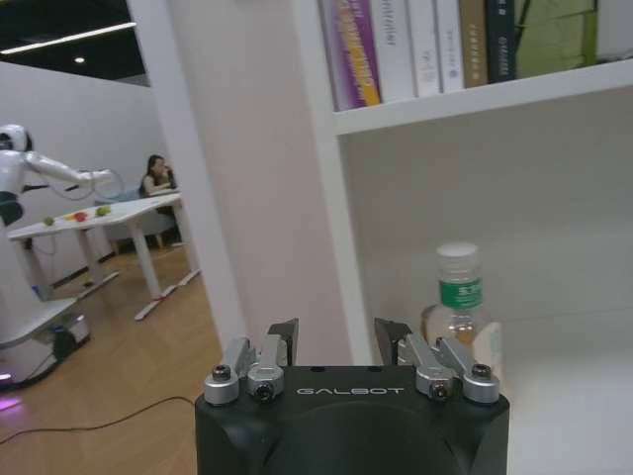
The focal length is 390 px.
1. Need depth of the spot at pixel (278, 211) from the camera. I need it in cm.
approximately 59.7 cm
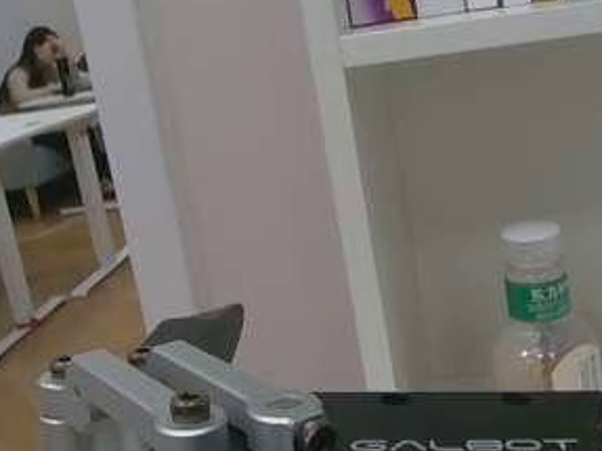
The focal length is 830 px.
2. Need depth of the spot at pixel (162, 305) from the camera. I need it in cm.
approximately 81.3 cm
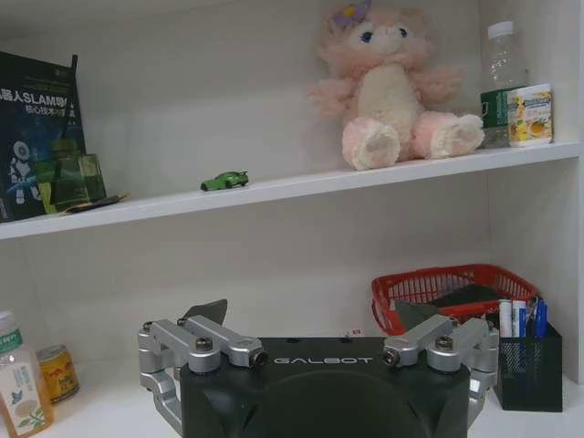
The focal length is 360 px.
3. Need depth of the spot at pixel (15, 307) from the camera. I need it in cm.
approximately 71.7 cm
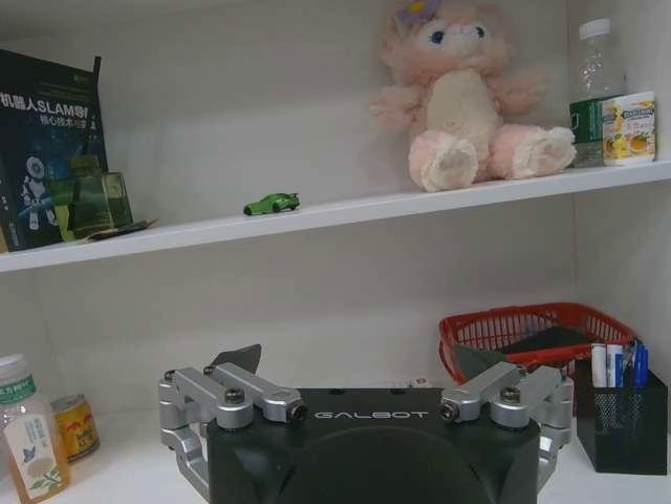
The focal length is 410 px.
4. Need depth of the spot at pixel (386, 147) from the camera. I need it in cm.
approximately 68.0 cm
